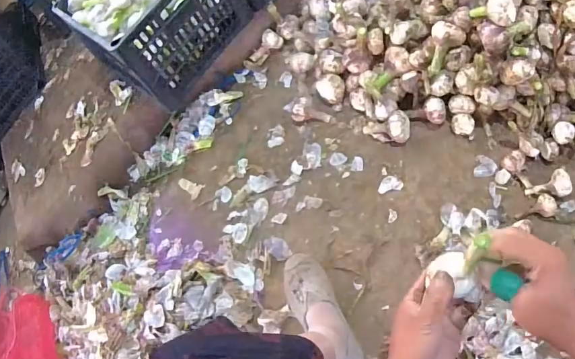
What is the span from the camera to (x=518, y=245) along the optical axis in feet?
0.958

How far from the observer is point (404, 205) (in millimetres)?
770

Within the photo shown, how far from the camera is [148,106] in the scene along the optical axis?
0.959 m

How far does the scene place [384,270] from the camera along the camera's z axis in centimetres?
73.5

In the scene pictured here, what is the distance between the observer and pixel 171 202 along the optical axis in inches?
37.82

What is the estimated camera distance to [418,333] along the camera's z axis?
0.327 m

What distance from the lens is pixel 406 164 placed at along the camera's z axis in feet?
2.603

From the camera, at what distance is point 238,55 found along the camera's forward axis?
1.023 metres

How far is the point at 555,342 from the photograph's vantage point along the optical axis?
0.866 feet
